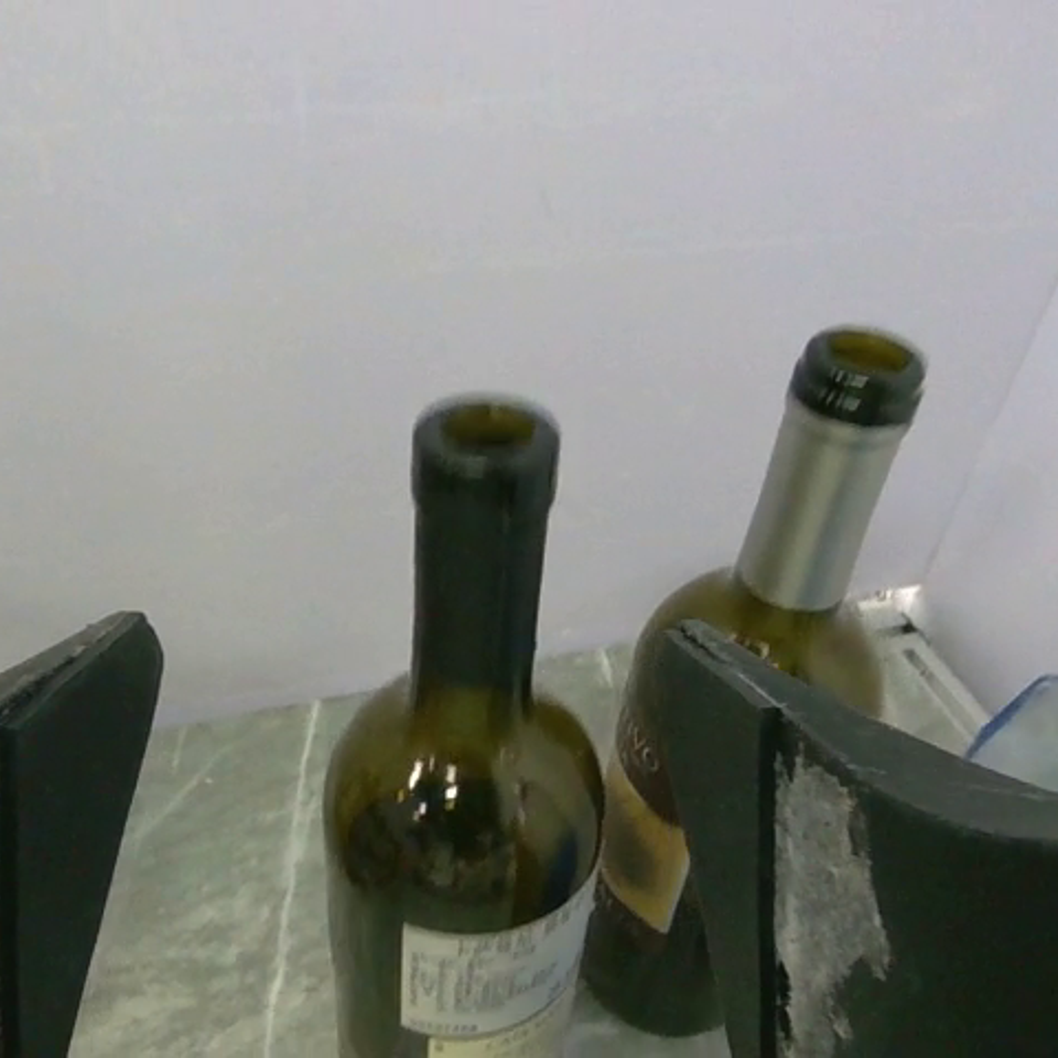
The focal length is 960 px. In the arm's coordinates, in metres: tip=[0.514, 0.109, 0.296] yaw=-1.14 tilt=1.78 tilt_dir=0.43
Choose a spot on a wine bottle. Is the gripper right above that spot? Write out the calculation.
Wine bottle: at (461, 794)
Where the gripper would land: (412, 969)
Offset right in the picture ~ 0.010 m
Offset up in the picture ~ 0.017 m
Picture right, in the arm's axes = (cos(yaw), sin(yaw)) = (cos(-1.14), sin(-1.14)) = (0.418, -0.909)
Picture up, in the arm's axes = (-sin(yaw), cos(yaw)) = (0.909, 0.418)
Move = offset right * picture right + offset up * picture up = 0.010 * (0.418, -0.909) + 0.017 * (0.909, 0.418) = (0.020, -0.002) m
New position = tip + move = (0.514, 0.109) + (0.020, -0.002) = (0.534, 0.107) m
Distance to move = sqrt(0.020**2 + (-0.002)**2) = 0.02010 m
Lined up (within 0.02 m)? 0.02010 >= 0.02, so no
